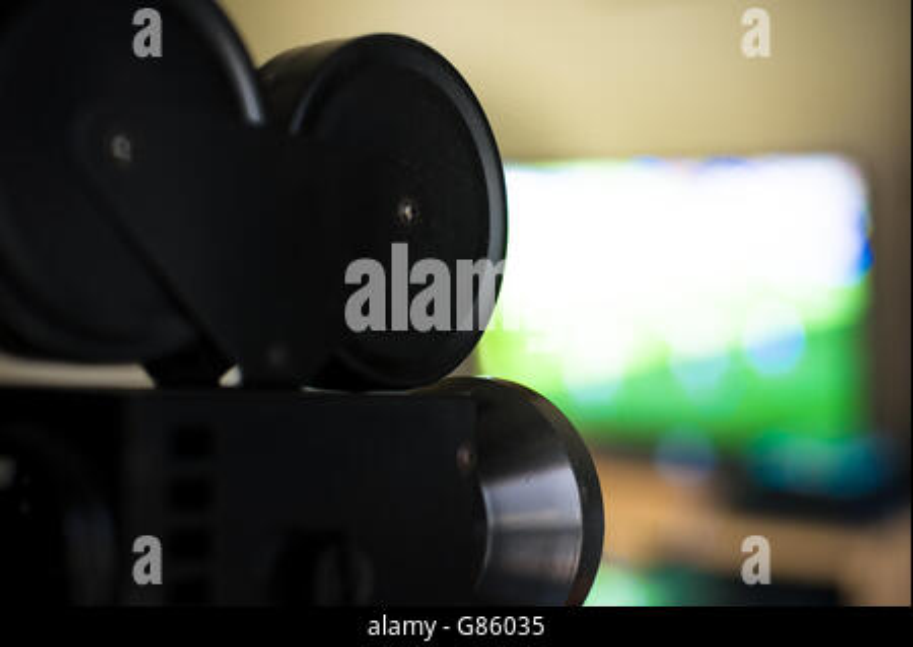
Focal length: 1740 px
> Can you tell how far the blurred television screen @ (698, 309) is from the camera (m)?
Looks like 3.551 metres.
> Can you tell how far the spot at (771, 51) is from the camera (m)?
Looks like 3.619 metres.
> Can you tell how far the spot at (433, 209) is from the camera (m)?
Looks like 1.595 metres.
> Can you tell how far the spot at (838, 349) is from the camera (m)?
Looks like 3.520 metres.
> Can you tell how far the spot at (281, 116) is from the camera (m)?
Looks like 1.525 metres.
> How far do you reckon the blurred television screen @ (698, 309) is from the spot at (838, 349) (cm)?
About 29.2 centimetres.
